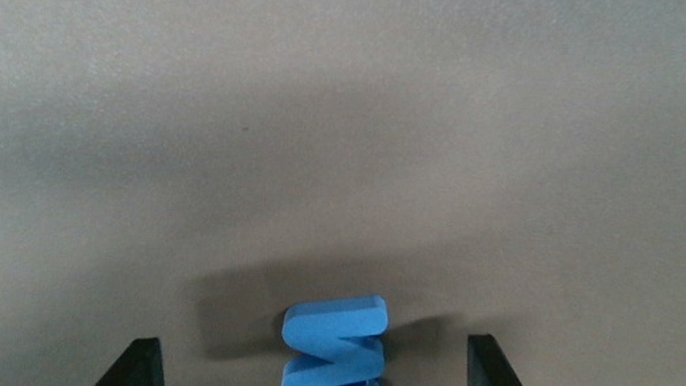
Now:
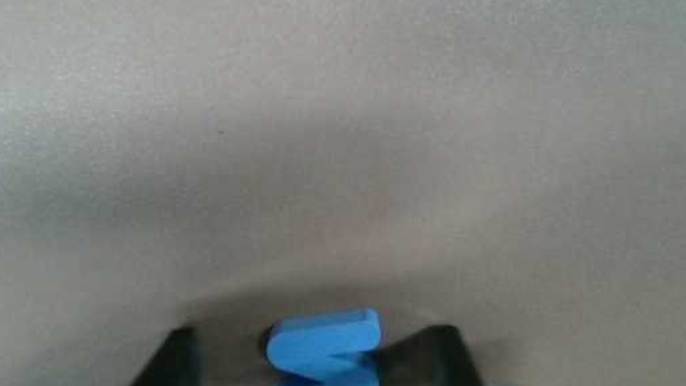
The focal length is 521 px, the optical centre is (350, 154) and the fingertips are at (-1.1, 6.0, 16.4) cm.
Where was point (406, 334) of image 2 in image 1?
[412, 318]
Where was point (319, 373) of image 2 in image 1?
[329, 353]
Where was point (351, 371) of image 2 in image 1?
[359, 353]
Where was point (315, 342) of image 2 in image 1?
[327, 326]
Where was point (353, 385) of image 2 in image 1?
[360, 365]
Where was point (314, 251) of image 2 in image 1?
[317, 224]
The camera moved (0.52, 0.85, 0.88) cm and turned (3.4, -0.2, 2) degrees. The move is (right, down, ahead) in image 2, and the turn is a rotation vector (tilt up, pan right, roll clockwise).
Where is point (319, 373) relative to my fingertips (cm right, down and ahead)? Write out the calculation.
Match in image 1: (329, 353)
Lens distortion: small
With the camera's turn undone = (329, 353) rotated by (-3.4, 0.2, -2) degrees = (338, 390)
Disparity in x = 338 − 319 = 19 px
Pixels from centre = 338 − 350 = -12 px
Depth = (focal length × move right − pixels from centre × move ahead) / disparity = (521 × 0.52 − (-12) × 0.88) / 19 = (270.92 − (-10.56)) / 19 = 281.48 / 19 = 14.8 cm
Right of the camera = (x − centre x) × depth / focal length = (319 − 350) × 14.8 / 521 = -0.9 cm
Down from the camera = (y − centre y) × depth / focal length = (373 − 154) × 14.8 / 521 = 6.2 cm
From the fingertips = (right, down, depth) − fingertips = (-0.9, 6.2, 14.8) − (-1.1, 6.0, 16.4) = (0.2, 0.2, -1.6) cm
Between the fingers? yes
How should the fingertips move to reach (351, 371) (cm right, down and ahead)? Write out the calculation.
Match in image 1: (359, 353)
Lens distortion: small
With the camera's turn undone = (359, 353) rotated by (-3.4, 0.2, -2) degrees = (369, 389)
Disparity in x = 369 − 351 = 18 px
Pixels from centre = 369 − 350 = 19 px
Depth = (focal length × move right − pixels from centre × move ahead) / disparity = (521 × 0.52 − 19 × 0.88) / 18 = (270.92 − 16.72) / 18 = 254.2 / 18 = 14.1 cm
Right of the camera = (x − centre x) × depth / focal length = (351 − 350) × 14.1 / 521 = 0.0 cm
Down from the camera = (y − centre y) × depth / focal length = (371 − 154) × 14.1 / 521 = 5.9 cm
From the fingertips = (right, down, depth) − fingertips = (0.0, 5.9, 14.1) − (-1.1, 6.0, 16.4) = (1.1, -0.1, -2.3) cm
Between the fingers? yes
